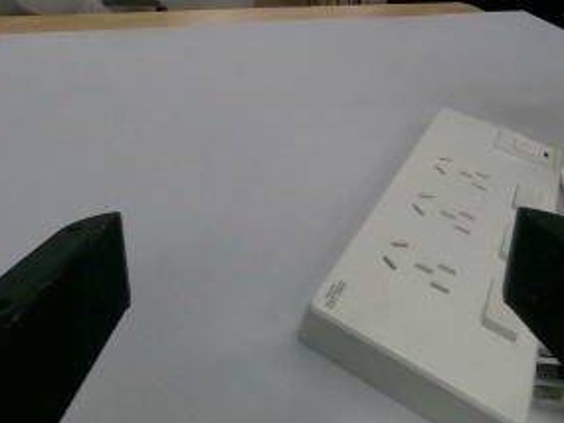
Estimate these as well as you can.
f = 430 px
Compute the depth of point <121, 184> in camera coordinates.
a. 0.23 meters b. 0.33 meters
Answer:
a. 0.23 meters
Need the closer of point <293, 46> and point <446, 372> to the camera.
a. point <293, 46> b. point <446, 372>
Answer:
b. point <446, 372>
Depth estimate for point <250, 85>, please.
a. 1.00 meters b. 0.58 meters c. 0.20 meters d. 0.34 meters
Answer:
d. 0.34 meters
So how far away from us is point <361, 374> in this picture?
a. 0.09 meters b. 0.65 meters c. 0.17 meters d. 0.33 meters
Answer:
c. 0.17 meters
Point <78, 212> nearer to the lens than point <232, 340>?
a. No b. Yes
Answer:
a. No
